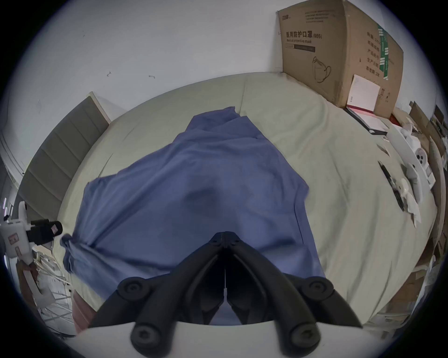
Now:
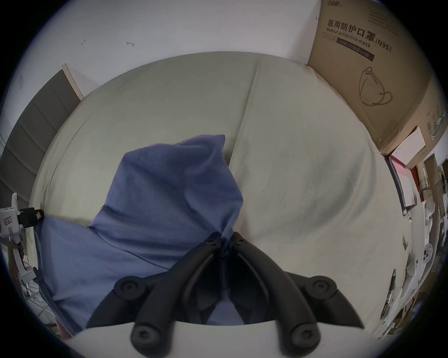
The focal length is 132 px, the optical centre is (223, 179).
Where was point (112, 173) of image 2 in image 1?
[180, 132]
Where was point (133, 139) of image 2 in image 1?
[189, 120]
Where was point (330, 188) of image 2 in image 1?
[288, 118]
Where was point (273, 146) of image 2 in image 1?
[256, 110]
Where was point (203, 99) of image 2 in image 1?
[220, 102]
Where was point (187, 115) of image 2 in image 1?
[215, 108]
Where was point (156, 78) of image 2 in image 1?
[184, 98]
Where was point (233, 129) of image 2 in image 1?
[238, 109]
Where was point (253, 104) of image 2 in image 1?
[245, 99]
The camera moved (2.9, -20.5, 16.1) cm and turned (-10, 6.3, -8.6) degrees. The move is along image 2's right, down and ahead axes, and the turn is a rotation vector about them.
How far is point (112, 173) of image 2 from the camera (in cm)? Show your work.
Match in image 1: (180, 132)
Lens distortion: too large to triangulate
Depth ≈ 15.1 cm
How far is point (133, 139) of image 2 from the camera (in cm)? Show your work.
Match in image 1: (189, 120)
Lens distortion: too large to triangulate
Depth ≈ 17.7 cm
